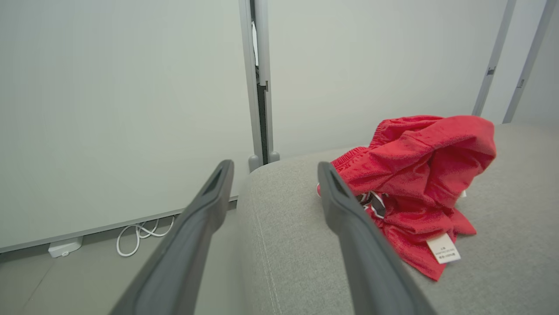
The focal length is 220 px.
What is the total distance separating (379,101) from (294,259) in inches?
29.74

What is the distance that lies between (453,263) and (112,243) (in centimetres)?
96.4

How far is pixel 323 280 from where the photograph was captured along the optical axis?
24.3 cm

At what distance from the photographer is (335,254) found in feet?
0.876

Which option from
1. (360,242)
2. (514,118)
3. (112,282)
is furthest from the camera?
(514,118)

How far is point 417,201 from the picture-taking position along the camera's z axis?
260 millimetres

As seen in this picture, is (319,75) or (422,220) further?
(319,75)

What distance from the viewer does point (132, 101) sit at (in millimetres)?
585

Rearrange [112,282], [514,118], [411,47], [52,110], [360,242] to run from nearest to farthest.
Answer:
[360,242], [52,110], [112,282], [411,47], [514,118]

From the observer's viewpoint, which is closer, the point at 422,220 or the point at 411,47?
the point at 422,220

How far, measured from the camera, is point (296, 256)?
0.277 meters

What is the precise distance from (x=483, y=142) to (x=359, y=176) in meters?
0.129

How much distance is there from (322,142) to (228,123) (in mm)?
374

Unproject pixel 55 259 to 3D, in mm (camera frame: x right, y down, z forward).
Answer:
(-762, 355, 683)

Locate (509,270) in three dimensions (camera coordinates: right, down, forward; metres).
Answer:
(0.267, 0.132, 0.226)

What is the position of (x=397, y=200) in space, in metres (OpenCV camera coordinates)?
(0.152, 0.056, 0.268)

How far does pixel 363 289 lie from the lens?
0.197 ft

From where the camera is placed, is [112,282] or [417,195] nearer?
[417,195]

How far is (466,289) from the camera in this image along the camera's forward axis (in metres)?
0.214

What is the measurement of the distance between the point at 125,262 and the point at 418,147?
866 mm

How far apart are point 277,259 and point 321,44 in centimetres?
63.5

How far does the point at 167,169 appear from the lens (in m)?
0.700

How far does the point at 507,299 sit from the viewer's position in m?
0.201
